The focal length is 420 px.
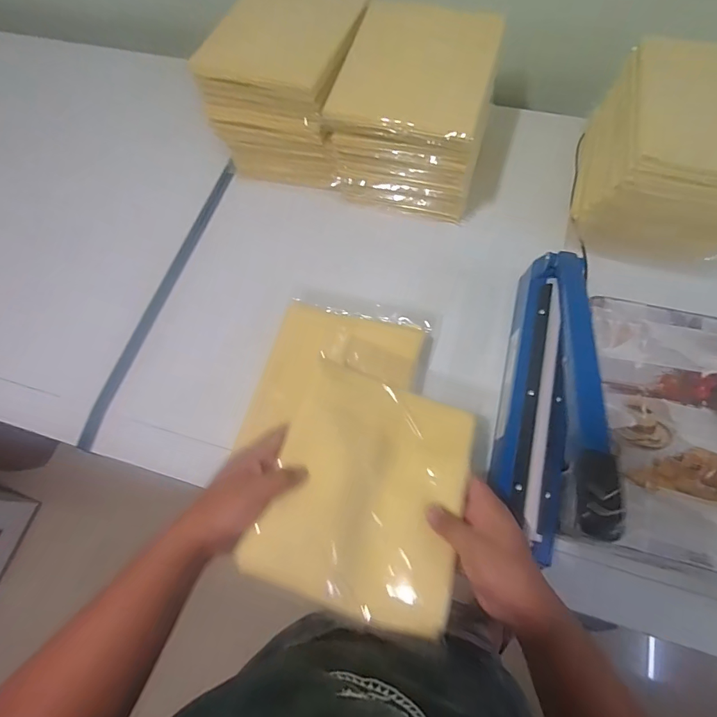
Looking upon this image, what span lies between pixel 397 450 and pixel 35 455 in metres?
1.66

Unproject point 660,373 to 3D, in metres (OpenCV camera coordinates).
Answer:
(0.369, 0.018, 0.506)

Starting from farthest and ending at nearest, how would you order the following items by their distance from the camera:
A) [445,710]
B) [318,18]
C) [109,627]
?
1. [318,18]
2. [109,627]
3. [445,710]

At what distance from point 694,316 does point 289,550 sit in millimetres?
548

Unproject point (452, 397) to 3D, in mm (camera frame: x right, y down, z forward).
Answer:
(135, 56, 601)

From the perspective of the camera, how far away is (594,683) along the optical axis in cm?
32.6

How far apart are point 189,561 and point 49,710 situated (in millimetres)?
136

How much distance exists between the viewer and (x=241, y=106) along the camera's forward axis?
631 millimetres

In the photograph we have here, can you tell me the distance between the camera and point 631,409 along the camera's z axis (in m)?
0.49

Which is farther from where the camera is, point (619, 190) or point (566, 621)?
point (619, 190)

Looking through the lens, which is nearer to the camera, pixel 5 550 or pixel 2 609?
pixel 5 550

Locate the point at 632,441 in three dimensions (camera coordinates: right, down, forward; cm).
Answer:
(30.9, 9.4, 47.1)

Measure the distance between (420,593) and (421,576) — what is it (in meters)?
0.01

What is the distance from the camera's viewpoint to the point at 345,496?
16.82 inches

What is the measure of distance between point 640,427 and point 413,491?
275mm

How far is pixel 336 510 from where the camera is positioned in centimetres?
42.1

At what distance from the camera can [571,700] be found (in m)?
0.33

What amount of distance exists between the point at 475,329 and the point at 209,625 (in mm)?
506

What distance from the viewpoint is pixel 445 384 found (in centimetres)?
61.1

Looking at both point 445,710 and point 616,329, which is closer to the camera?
point 445,710

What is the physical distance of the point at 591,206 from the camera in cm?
57.9

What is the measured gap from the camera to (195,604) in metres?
0.49

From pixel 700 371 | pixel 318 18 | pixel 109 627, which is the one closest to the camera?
pixel 109 627
